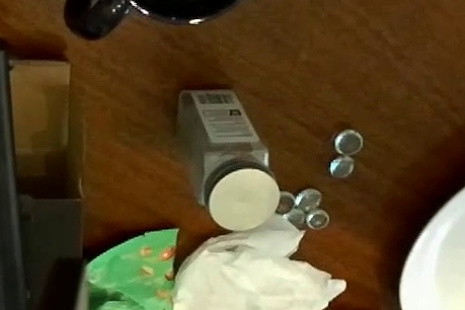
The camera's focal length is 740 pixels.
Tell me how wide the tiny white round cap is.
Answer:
Approximately 4.3 centimeters.
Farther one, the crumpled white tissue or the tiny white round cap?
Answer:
The crumpled white tissue.
